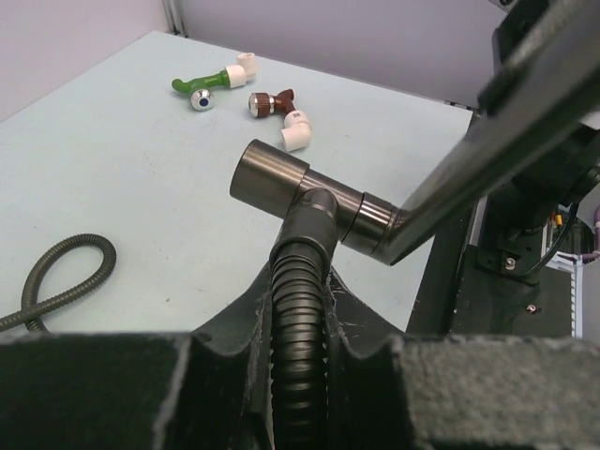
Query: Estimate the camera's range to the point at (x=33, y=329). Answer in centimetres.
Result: Around 37.1 centimetres.
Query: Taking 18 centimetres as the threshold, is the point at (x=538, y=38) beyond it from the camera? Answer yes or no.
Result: no
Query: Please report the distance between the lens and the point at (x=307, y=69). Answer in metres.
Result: About 0.719 metres from the camera.
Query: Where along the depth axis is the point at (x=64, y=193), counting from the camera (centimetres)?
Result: 49.9 centimetres or so.
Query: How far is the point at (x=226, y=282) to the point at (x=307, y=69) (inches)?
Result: It comes to 19.3 inches.
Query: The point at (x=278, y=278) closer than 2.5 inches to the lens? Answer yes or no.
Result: no
